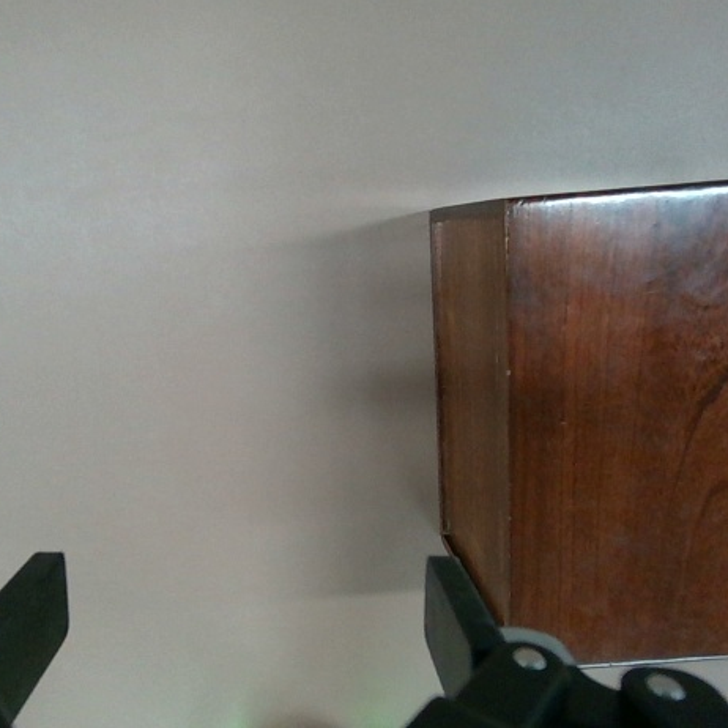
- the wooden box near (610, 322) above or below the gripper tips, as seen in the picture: above
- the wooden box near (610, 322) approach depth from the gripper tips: 24.2 centimetres
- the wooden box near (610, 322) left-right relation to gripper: right
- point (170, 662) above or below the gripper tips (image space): below
